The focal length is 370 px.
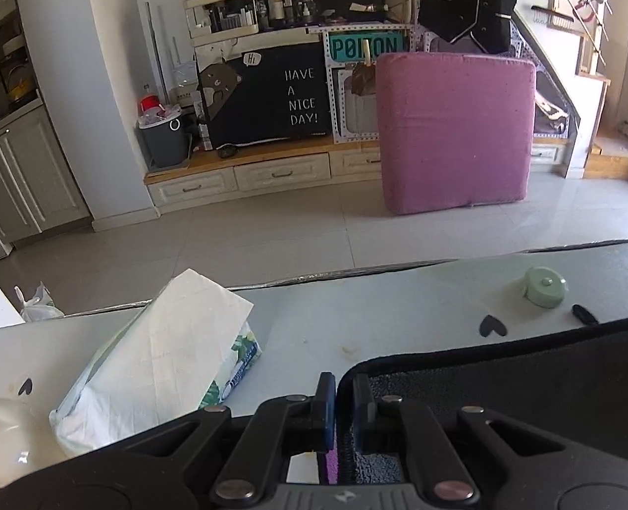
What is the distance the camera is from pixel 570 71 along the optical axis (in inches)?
56.66

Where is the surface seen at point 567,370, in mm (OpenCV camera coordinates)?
(218, 95, 251)

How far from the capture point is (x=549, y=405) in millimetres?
233

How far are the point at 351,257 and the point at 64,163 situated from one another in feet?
5.513

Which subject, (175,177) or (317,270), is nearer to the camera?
(317,270)

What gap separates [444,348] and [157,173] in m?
1.900

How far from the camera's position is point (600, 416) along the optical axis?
0.699 feet

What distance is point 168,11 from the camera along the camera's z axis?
1.649 meters

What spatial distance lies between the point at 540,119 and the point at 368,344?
2.020m

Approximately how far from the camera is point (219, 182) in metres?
1.866

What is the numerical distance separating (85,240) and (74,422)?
2.127 meters

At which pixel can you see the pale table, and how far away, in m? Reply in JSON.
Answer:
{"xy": [394, 310], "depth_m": 0.337}

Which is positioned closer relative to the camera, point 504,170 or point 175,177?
point 504,170

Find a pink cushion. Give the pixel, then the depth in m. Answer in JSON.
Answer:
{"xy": [453, 128], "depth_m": 1.462}

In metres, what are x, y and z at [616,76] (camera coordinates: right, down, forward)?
(2.121, -1.400, 1.757)

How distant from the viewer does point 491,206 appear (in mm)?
1692

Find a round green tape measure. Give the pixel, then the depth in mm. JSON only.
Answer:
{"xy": [545, 285], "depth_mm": 319}

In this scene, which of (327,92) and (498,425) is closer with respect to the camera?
(498,425)

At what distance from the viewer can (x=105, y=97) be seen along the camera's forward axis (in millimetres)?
1490

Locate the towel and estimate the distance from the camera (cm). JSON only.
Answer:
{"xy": [543, 389], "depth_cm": 24.5}

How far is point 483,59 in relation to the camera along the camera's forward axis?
1.295 m
